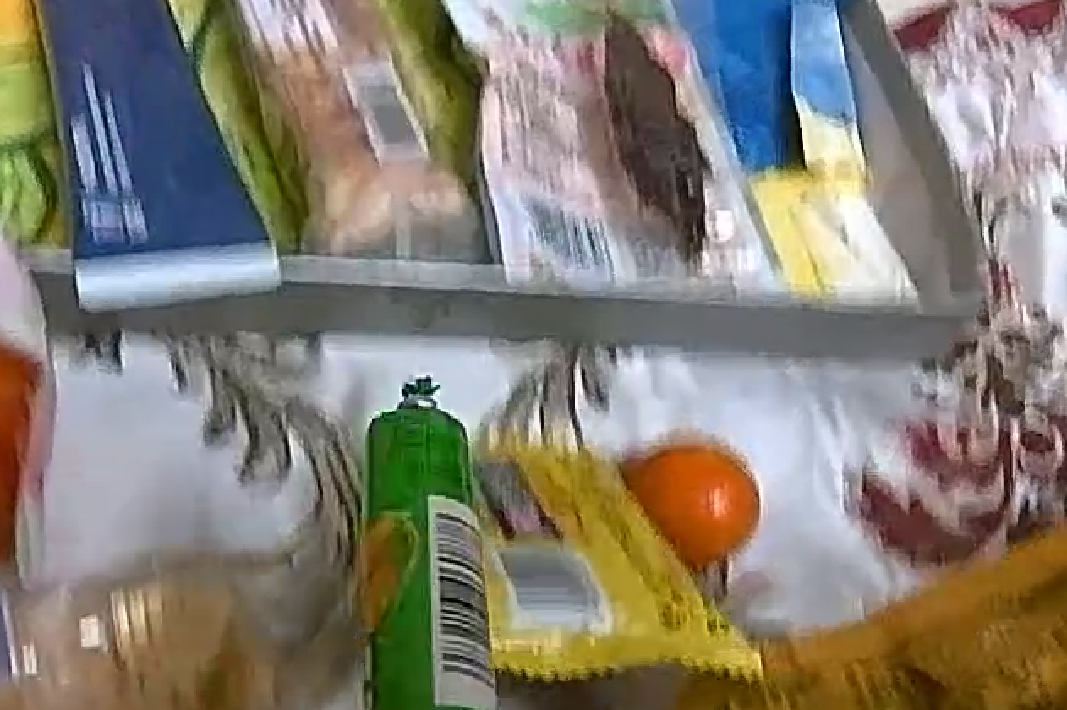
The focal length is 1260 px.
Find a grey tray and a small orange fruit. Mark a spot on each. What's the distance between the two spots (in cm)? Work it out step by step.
Grey tray: at (536, 318), depth ≈ 30.6 cm
Small orange fruit: at (697, 496), depth ≈ 28.6 cm
Gap in the image plane ≈ 5.6 cm
Depth gap = 30.6 − 28.6 = 2.0 cm
Straight-line distance = √(gap in the image plane² + depth gap²) = √(5.6² + 2.0²) = 5.9 cm
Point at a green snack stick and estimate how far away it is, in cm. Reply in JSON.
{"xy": [435, 682], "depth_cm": 15.9}
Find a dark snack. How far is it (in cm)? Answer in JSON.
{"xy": [604, 124], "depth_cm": 35.0}
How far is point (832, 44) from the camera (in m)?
0.387
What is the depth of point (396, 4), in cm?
35.4
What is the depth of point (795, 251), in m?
0.360
